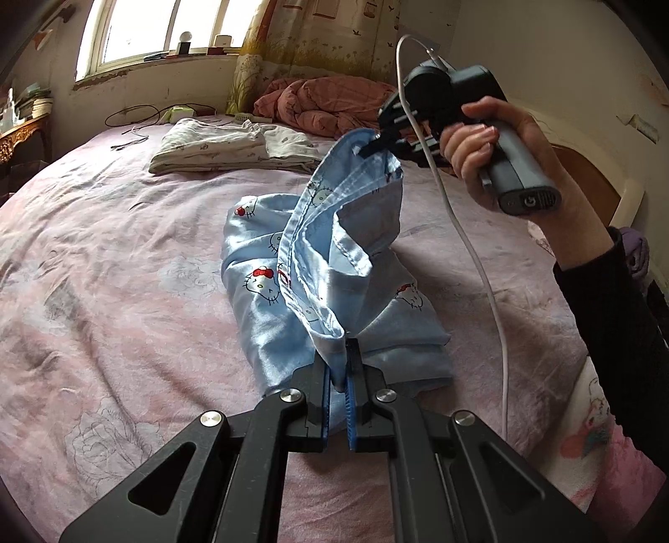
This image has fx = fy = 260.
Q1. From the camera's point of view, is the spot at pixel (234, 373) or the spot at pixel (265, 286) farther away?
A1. The spot at pixel (265, 286).

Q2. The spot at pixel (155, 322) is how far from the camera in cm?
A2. 15.7 cm.

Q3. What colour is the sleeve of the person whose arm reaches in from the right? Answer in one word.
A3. Black

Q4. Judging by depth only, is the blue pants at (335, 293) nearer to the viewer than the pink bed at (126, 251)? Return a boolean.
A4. True

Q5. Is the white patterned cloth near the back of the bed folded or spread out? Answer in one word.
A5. Folded

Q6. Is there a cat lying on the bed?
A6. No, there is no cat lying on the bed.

